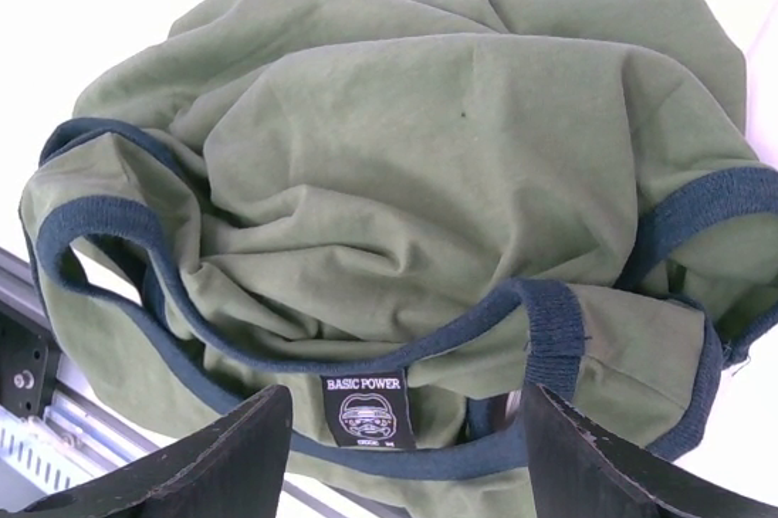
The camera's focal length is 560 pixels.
Is the closest approach of the TCP's axis to the navy-trimmed strap at (730, 193) within 5 cm?
nope

Side offset from my fingertips to the black neck label? Give it in cm. Roughly is fine. Tell me briefly.
Around 2 cm left.

if the hand moves 3.9 cm straight ahead, does it still fall short of the navy-trimmed strap at (730, 193)
yep

